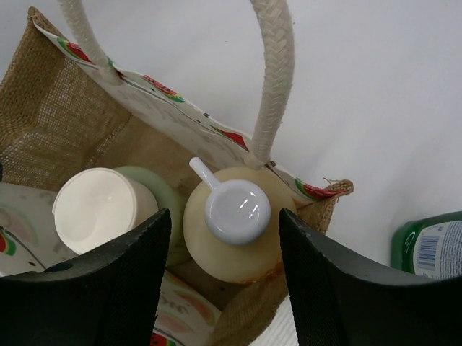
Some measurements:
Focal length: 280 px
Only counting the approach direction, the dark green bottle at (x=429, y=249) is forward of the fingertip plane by 2.0 cm.
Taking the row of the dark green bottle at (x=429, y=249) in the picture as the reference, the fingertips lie above it.
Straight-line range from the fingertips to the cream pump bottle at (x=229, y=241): 2.1 cm.
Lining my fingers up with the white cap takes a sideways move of 6.4 cm to the left.
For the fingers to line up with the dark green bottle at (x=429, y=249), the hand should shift 16.7 cm to the right.
